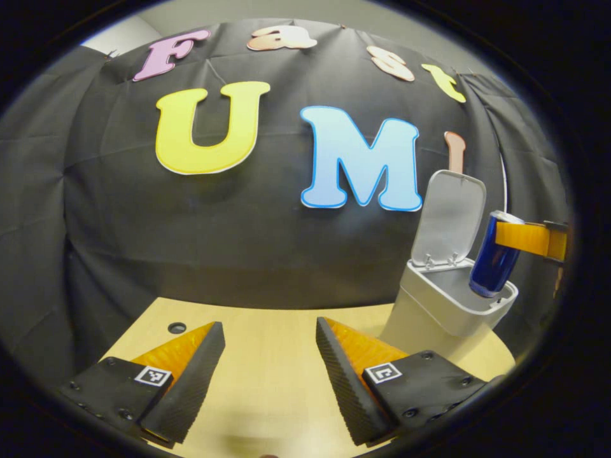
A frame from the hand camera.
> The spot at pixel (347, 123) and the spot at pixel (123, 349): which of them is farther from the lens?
The spot at pixel (347, 123) is farther.
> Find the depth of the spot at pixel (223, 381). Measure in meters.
That's 0.293m.
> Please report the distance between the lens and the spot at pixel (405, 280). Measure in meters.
Roughly 0.342m.
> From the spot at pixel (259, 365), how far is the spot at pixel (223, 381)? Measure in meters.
I'd say 0.101m.
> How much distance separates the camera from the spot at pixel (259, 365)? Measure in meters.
About 0.366m.
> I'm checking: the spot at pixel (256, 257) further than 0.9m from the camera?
No
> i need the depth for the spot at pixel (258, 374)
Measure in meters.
0.334m from the camera.
